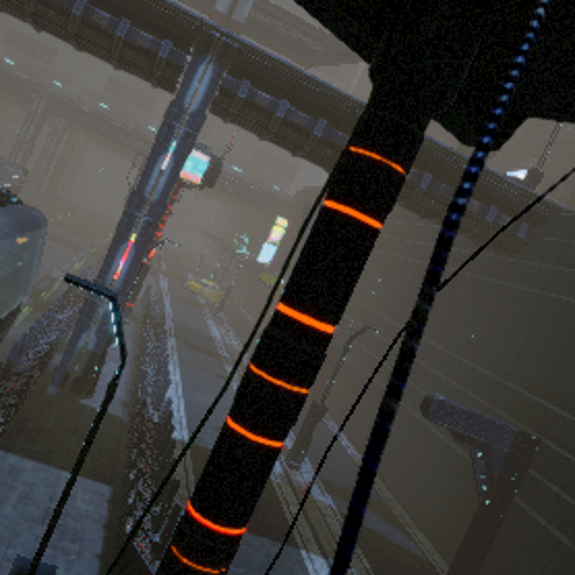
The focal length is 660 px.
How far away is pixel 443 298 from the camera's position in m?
28.4

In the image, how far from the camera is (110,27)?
64.4 feet

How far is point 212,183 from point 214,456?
2670 cm

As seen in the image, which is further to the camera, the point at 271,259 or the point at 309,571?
the point at 271,259

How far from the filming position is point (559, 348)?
2009 centimetres

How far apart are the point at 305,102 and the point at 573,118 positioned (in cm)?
1814

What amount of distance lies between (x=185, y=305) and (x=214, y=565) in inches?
1939

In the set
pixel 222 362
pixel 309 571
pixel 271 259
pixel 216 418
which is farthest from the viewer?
pixel 271 259

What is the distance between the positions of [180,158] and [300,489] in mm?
11241

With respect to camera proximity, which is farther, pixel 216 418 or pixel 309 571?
pixel 216 418

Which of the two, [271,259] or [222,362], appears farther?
[271,259]

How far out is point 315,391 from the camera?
36.6 meters

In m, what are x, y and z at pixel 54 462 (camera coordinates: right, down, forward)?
(-5.56, 4.17, 15.83)

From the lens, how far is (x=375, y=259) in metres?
37.6

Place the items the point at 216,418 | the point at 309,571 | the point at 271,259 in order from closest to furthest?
1. the point at 309,571
2. the point at 216,418
3. the point at 271,259

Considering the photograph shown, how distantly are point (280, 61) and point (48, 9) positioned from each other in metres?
6.94

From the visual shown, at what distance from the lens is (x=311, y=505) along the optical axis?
2043cm

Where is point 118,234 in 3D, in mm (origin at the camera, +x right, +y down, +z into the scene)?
(-5219, -1636, 20517)

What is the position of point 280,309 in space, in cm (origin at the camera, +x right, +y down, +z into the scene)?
(-3, 9, 268)

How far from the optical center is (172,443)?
1688 centimetres

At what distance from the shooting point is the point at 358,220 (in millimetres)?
2592

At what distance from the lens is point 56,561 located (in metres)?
12.0

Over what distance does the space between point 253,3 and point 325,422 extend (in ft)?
91.8
